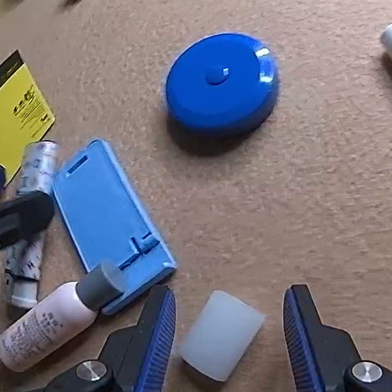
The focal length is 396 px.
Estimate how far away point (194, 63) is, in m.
0.168
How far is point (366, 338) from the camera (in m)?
0.128
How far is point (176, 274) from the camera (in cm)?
15.6
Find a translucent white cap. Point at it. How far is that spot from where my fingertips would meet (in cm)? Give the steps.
Where the fingertips would meet: pixel (231, 304), depth ≈ 12.9 cm
Translucent white cap: pixel (221, 335), depth ≈ 13.6 cm
Ahead = object depth - fingertip depth = 13.6 - 12.9 = 0.7 cm
Right of the fingertips ≈ -0.3 cm
Down from the fingertips ≈ 1.4 cm
Total distance = √(ahead² + right² + down²) = √(0.7² + (-0.3)² + 1.4²) = 1.6 cm
